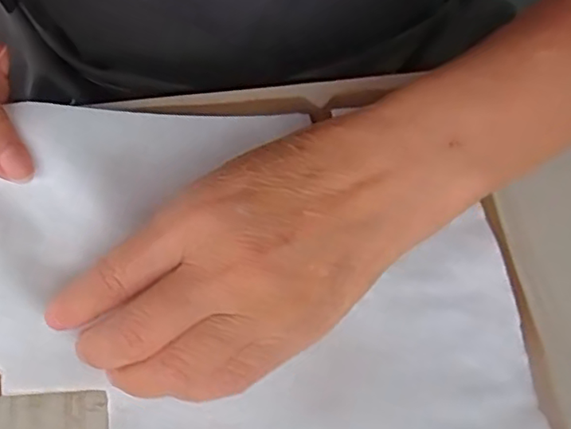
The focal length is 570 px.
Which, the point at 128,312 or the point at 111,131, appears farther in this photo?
the point at 111,131

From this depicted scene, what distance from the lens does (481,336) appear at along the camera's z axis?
279 mm

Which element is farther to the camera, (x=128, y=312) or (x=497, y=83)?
(x=497, y=83)

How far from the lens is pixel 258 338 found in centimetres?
21.0

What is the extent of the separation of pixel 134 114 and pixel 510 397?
21.1 cm

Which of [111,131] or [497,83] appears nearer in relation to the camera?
[497,83]

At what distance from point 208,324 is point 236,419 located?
65 millimetres

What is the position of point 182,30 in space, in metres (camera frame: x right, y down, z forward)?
(-0.057, -0.099, 0.303)

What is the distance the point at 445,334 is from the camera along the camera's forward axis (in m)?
0.275

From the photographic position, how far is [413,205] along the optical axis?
0.225m

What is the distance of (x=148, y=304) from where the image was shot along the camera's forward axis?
19.8cm

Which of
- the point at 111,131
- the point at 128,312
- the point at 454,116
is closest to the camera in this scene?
the point at 128,312

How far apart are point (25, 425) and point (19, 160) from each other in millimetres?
117

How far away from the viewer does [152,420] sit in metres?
0.239

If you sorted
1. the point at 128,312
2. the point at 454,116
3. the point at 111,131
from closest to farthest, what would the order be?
the point at 128,312 → the point at 454,116 → the point at 111,131

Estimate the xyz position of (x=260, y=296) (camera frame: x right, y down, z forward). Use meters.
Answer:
(-0.011, 0.029, 0.206)

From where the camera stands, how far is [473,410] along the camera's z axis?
266mm

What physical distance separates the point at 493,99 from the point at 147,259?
135 millimetres

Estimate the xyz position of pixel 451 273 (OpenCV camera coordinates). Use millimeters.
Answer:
(71, 27, 286)

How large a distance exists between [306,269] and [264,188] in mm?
33

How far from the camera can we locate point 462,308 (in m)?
0.282

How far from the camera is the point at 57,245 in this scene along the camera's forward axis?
0.248m
